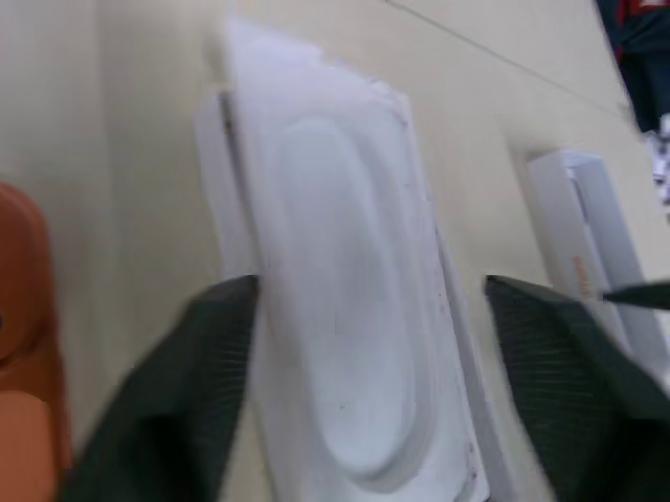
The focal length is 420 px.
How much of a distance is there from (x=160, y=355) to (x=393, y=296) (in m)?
0.092

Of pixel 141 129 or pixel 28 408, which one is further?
pixel 141 129

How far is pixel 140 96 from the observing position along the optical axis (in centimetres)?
13.2

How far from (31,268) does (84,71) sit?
0.067 metres

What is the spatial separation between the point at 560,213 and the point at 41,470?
1.057 feet

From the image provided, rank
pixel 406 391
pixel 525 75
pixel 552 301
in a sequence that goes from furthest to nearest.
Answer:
1. pixel 525 75
2. pixel 406 391
3. pixel 552 301

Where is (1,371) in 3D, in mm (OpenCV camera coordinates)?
(-71, 26, 87)

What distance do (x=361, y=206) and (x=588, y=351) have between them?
0.095 m

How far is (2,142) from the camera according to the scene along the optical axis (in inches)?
4.12

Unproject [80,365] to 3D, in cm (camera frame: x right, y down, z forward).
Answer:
(-6.4, 2.8, 10.2)

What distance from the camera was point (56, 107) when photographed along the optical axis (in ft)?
0.378

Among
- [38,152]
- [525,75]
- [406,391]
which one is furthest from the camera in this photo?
[525,75]

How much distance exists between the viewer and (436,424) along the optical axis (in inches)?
5.60

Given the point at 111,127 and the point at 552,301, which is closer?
the point at 552,301

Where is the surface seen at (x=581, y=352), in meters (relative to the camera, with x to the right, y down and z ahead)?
(0.039, 0.016, 0.065)

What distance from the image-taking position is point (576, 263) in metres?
0.294

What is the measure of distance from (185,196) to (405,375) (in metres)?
0.093

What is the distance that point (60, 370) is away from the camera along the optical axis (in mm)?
95

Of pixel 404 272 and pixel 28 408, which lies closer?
pixel 28 408

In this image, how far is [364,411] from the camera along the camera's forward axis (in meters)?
0.126

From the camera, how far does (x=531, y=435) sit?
80mm

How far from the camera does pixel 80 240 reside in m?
0.109

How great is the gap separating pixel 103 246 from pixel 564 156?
0.323 meters
